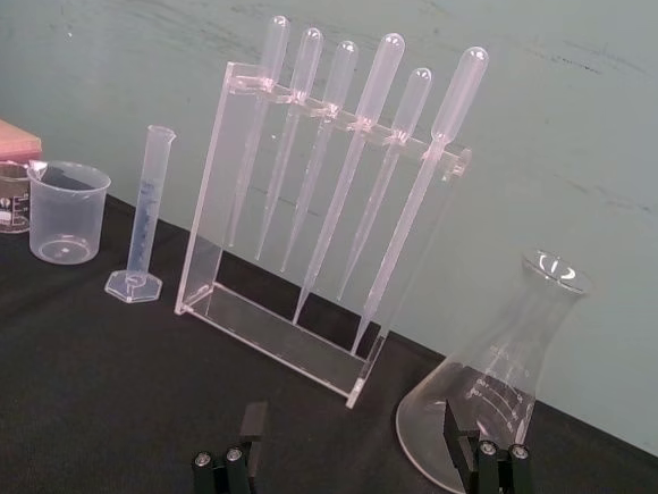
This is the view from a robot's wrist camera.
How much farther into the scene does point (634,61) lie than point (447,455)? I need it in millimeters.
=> 215 mm
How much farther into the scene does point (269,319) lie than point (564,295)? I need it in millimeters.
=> 128 mm
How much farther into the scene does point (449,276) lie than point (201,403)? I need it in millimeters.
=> 357 mm
